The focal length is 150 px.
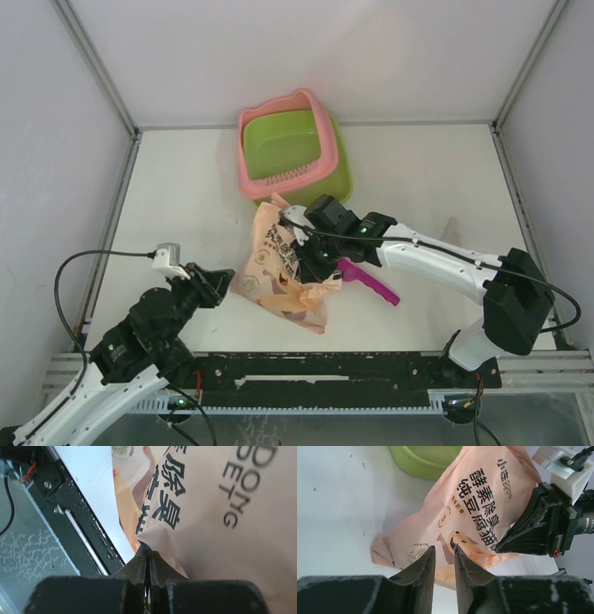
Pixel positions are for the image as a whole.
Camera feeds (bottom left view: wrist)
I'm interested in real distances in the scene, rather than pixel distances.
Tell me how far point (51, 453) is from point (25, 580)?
36.9 centimetres

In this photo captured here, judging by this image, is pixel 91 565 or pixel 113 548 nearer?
pixel 113 548

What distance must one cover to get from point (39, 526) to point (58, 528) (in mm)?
63

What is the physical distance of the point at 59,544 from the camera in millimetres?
353

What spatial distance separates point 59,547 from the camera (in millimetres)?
355

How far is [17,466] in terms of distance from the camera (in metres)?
0.34

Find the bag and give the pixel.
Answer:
[224, 516]

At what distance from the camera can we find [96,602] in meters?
0.03

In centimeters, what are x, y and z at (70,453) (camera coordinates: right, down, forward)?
(-15.4, -14.9, 28.9)

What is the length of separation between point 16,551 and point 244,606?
0.55 m

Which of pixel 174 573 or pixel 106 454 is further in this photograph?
pixel 106 454

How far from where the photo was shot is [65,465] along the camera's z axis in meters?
0.30

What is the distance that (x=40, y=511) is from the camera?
0.35 m

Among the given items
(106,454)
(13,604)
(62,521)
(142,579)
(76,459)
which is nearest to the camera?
(142,579)

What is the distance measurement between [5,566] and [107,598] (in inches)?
23.91

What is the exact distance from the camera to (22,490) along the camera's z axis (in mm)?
351

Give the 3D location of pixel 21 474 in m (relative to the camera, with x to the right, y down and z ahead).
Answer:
(-0.287, -0.123, 0.334)

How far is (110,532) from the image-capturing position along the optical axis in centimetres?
30.4
